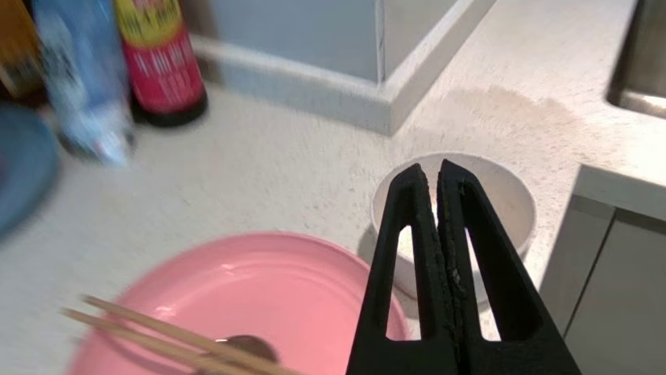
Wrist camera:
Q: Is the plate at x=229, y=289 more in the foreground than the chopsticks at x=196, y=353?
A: No
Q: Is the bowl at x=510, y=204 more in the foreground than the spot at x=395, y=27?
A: Yes
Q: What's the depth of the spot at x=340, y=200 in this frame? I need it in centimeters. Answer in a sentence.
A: The z-distance from the camera to the spot at x=340, y=200 is 44.6 cm.
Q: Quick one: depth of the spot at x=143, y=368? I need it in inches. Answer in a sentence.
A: The spot at x=143, y=368 sits 13.2 in from the camera.
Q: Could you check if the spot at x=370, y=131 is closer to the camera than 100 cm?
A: Yes
